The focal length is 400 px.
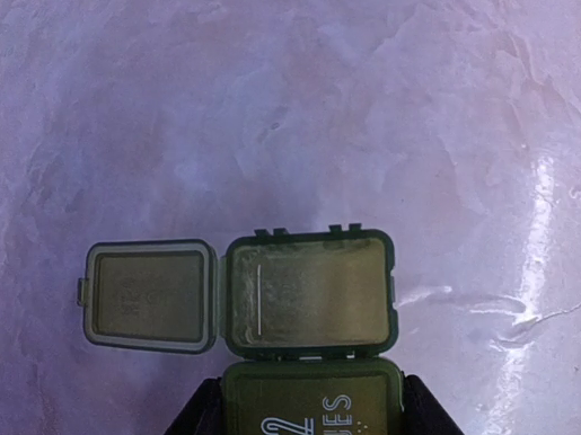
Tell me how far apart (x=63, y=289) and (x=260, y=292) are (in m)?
0.105

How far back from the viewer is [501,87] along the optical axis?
0.144m

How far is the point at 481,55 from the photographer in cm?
14.8

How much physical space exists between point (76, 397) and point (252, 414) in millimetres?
104

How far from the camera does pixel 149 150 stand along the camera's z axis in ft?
0.505

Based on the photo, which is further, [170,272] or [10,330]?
[10,330]

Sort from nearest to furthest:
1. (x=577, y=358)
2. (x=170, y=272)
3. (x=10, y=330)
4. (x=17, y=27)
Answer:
(x=170, y=272) → (x=577, y=358) → (x=10, y=330) → (x=17, y=27)

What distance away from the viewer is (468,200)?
0.138 meters

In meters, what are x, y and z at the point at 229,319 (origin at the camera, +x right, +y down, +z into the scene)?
(-0.014, 0.024, 0.091)

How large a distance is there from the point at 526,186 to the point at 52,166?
0.660ft

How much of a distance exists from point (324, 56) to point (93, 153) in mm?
107

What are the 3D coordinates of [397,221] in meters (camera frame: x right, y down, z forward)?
(0.038, 0.002, 0.139)

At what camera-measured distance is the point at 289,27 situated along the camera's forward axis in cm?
15.9

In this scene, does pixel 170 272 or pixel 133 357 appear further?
pixel 133 357

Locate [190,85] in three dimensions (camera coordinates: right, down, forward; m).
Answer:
(-0.043, -0.055, 0.158)

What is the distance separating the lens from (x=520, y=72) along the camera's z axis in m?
0.145

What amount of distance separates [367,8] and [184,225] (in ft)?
0.396

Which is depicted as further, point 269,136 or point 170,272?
point 269,136

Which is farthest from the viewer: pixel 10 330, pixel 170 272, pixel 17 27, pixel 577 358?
pixel 17 27

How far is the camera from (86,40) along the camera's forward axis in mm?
170

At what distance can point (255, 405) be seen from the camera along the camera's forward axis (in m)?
0.081

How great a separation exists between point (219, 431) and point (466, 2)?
192 mm

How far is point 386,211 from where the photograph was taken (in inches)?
5.52
